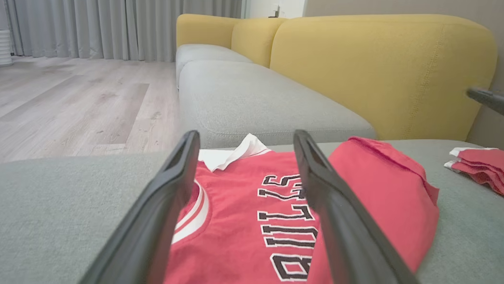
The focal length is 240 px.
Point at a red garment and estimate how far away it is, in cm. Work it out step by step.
Position in the image: (384, 176)
Edge pixels: (355, 137), (432, 239)
Size in the image = sqrt((432 - 355)**2 + (239 - 137)**2) = 128 px
Actual size ~ 17.2 cm
Distance from the camera = focal length * actual size / size in the image = 240 * 17.2 / 128 = 32.2 cm
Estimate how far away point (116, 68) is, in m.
2.63
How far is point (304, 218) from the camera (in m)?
0.25
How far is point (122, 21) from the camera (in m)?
3.05
